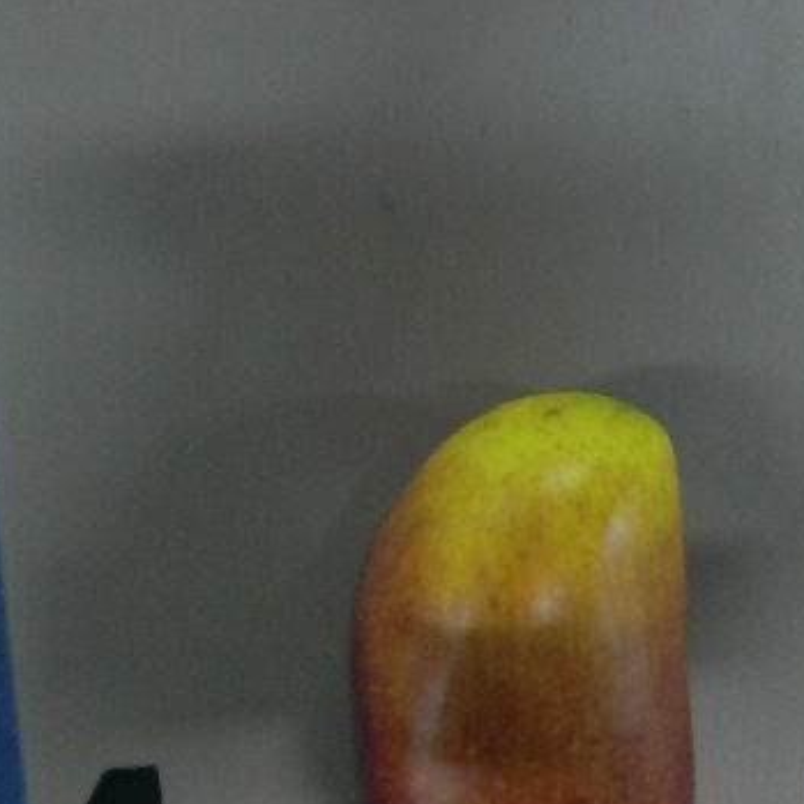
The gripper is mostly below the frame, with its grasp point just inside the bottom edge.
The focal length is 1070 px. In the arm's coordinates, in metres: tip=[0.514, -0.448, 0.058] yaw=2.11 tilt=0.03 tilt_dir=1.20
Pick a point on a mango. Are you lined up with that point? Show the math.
Mango: pixel (521, 669)
Going straight down, the gripper lands at: (471, 733)
Error right in the picture ≈ 0.009 m
Error up in the picture ≈ 0.011 m
Picture right, in the arm's axes = (cos(yaw), sin(yaw)) = (cos(2.11), sin(2.11)) = (-0.513, 0.858)
Picture up, in the arm's axes = (-sin(yaw), cos(yaw)) = (-0.858, -0.513)
Move = error right × picture right + error up × picture up = 0.009 × (-0.513, 0.858) + 0.011 × (-0.858, -0.513) = (-0.014, 0.002) m
Target = tip + move = (0.514, -0.448) + (-0.014, 0.002) = (0.500, -0.446) m
Length of the move = √((-0.014)² + 0.002²) = 0.014 m
Lined up (within 0.02 m)? 0.014 < 0.02, so yes
